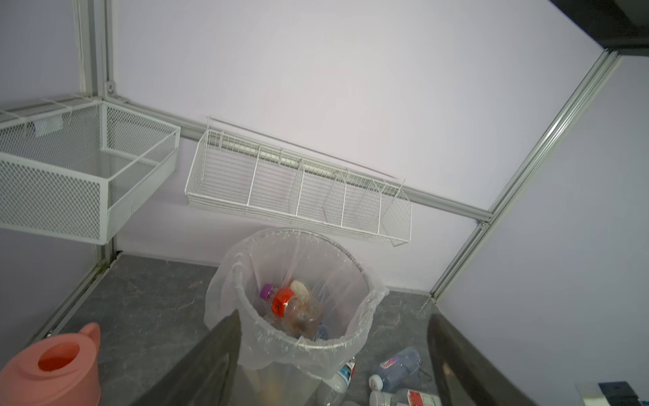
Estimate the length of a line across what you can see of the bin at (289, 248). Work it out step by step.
Physical size ≈ 24.8 cm
Opposite edges: (225, 256), (336, 371)
Apparent size = √((336 - 225)² + (371 - 256)²) = 160 px
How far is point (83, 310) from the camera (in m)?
0.495
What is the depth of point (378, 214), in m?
0.769
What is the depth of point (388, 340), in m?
0.720
